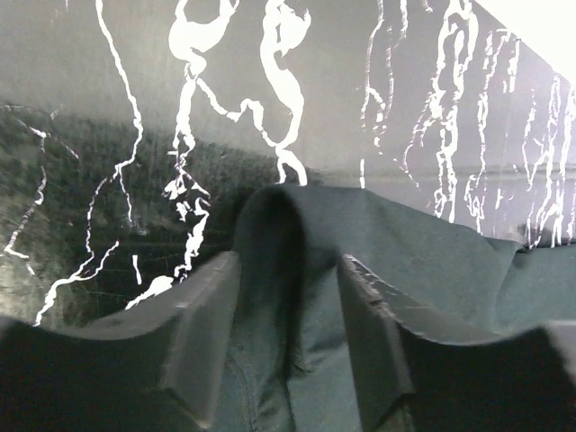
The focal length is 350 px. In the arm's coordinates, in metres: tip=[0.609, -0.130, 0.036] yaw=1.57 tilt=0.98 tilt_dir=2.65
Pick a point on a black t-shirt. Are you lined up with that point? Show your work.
Black t-shirt: pixel (432, 261)
Going straight down, the gripper lands at: (270, 260)
Offset right in the picture ≈ 0.112 m
Offset up in the picture ≈ -0.009 m
Picture right, in the arm's axes = (cos(yaw), sin(yaw)) = (cos(1.57), sin(1.57)) = (0.001, 1.000)
Picture up, in the arm's axes = (-sin(yaw), cos(yaw)) = (-1.000, 0.001)
Move = offset right × picture right + offset up × picture up = 0.112 × (0.001, 1.000) + (-0.009) × (-1.000, 0.001) = (0.009, 0.112) m
Goal = tip + move = (0.609, -0.130) + (0.009, 0.112) = (0.618, -0.018) m
Distance to move = √(0.009² + 0.112²) = 0.112 m
Lined up (within 0.02 m)? 0.112 ≥ 0.02, so no
